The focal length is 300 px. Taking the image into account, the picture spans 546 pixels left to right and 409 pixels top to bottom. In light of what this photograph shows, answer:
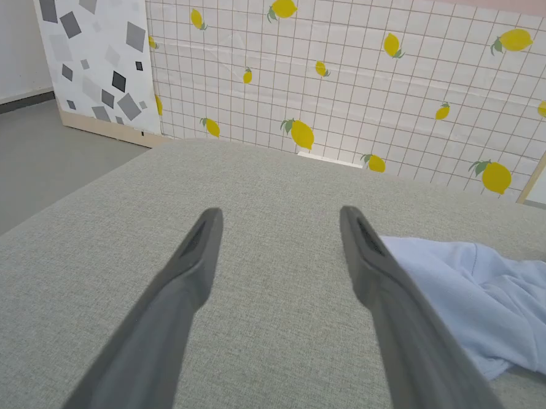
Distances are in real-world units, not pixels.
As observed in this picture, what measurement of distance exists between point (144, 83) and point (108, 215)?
93.0 cm

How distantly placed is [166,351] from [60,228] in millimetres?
315

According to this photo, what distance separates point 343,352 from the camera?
0.217 meters

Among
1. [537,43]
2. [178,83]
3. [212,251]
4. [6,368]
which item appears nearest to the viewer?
[212,251]

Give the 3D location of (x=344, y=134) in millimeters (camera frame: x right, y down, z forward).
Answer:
(226, -224, 939)

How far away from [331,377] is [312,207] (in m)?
0.192

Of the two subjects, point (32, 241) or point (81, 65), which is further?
point (81, 65)

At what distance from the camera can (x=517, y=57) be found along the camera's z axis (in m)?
0.699

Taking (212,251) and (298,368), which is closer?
(212,251)

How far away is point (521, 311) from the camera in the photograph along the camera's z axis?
0.726ft

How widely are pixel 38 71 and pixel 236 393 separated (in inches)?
77.60

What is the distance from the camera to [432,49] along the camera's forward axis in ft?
2.458

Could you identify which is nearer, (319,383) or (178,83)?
(319,383)

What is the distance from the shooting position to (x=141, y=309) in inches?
2.64

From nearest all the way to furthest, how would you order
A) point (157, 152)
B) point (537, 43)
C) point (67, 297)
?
1. point (67, 297)
2. point (157, 152)
3. point (537, 43)

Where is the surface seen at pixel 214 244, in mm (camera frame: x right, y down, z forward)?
(-19, 13, 95)

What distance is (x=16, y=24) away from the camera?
132.8cm

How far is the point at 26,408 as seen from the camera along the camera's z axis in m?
0.178

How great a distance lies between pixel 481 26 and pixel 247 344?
88.3cm

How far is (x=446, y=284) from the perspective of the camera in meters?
0.236

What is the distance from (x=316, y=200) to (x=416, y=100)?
638 millimetres

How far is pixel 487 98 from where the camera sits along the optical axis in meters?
0.764

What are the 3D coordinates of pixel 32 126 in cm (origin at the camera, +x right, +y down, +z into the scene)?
(-112.4, -36.5, 133.7)
